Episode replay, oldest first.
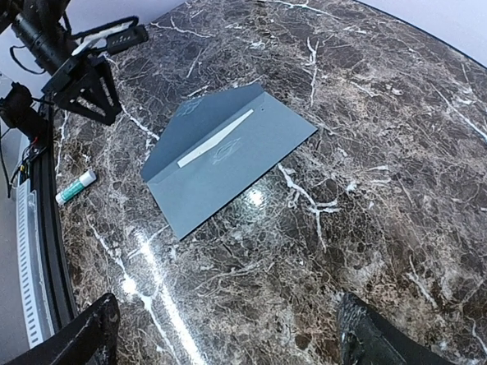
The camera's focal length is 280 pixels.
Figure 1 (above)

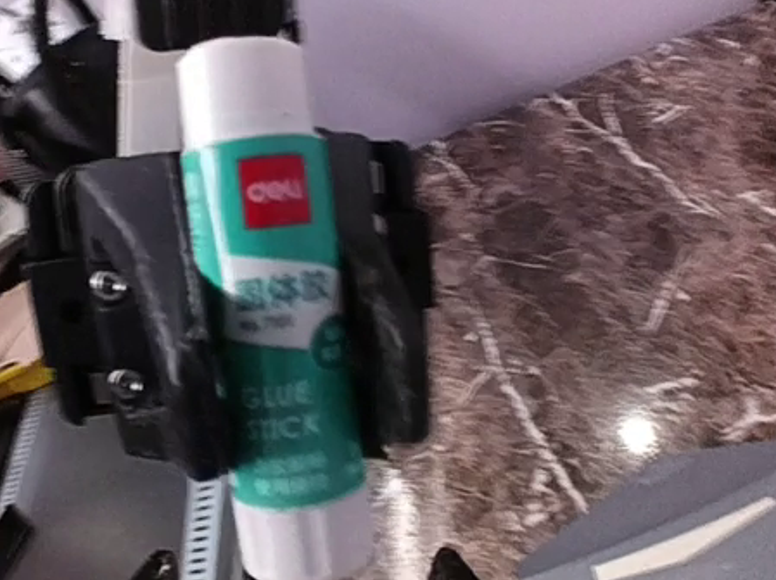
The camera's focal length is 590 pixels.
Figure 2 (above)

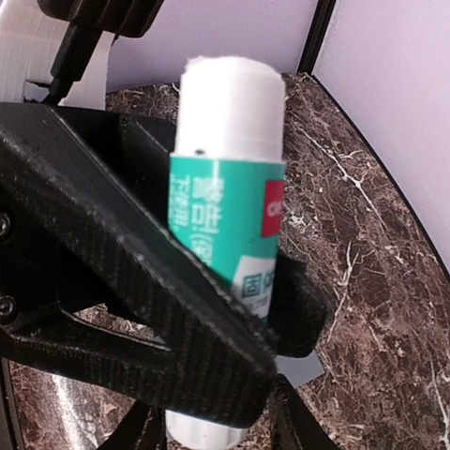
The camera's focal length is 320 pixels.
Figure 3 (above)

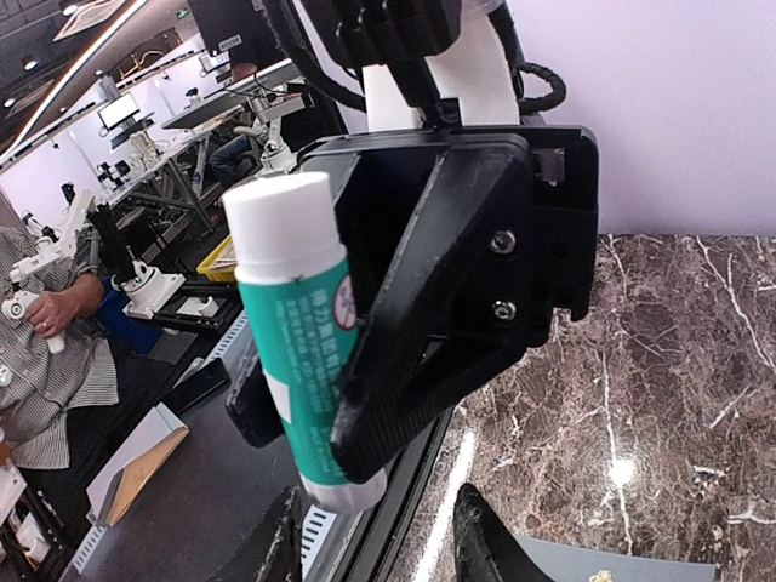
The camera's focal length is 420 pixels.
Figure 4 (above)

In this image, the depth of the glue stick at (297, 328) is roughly 0.07 m.
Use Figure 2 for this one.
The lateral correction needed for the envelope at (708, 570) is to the right.
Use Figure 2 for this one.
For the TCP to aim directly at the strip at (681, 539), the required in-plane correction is 0.24 m right and 0.20 m down.
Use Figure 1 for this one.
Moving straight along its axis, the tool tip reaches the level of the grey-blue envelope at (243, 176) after 0.24 m.
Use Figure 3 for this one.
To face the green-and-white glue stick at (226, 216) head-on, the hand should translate 0.00 m right and 0.07 m up.
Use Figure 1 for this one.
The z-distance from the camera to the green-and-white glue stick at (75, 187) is 0.42 m.
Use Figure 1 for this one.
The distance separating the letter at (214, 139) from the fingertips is 0.31 m.
